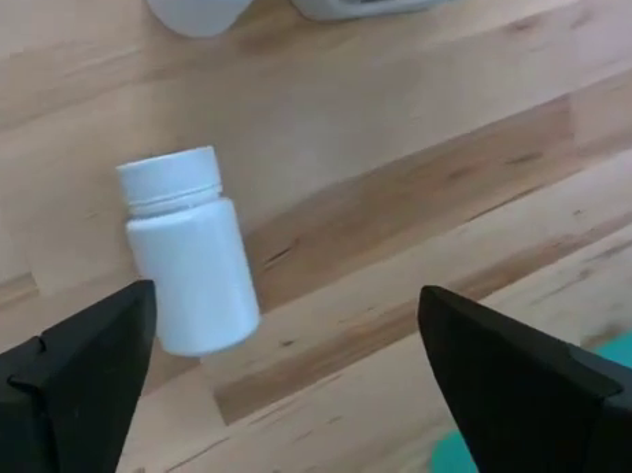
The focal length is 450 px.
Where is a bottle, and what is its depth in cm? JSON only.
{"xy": [183, 226], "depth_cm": 14.9}
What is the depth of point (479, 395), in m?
0.083
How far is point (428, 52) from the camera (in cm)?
20.8
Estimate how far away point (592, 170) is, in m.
0.247
